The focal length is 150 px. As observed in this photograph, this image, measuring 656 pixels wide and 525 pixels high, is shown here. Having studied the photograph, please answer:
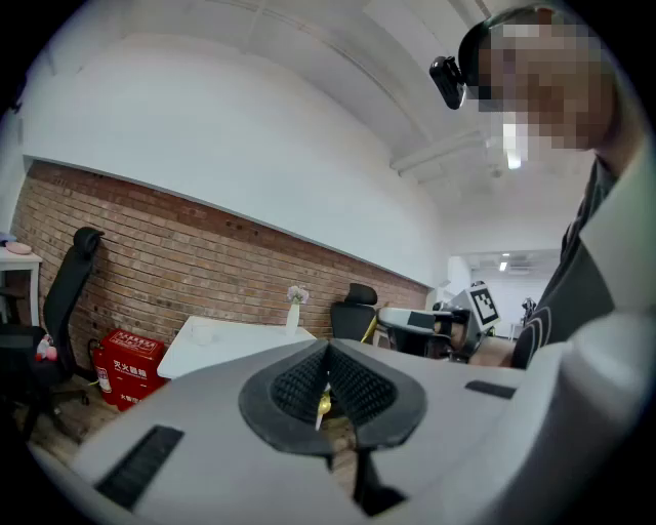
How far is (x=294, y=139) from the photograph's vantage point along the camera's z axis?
1.040 metres

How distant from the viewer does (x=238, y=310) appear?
938 millimetres

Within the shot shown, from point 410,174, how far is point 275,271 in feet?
8.096

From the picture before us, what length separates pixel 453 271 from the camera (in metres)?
3.007

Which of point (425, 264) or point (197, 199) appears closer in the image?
point (197, 199)

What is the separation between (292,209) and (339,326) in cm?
98.0

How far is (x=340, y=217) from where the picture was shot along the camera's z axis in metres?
1.271

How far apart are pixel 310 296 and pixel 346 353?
1199mm

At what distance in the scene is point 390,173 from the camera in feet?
5.780

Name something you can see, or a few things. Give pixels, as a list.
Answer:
- spoon [323, 403]

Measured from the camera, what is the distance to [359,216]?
1.396 m

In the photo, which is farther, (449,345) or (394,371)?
(449,345)

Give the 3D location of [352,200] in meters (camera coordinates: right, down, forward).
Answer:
(0.222, -0.570, 1.354)

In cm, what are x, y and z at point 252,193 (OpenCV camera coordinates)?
(-47.5, -43.9, 87.7)

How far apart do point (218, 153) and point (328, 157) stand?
884 mm

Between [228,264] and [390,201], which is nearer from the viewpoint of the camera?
[228,264]

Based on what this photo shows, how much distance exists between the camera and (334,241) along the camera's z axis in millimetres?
1225

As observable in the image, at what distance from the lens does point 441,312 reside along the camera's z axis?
0.598 ft
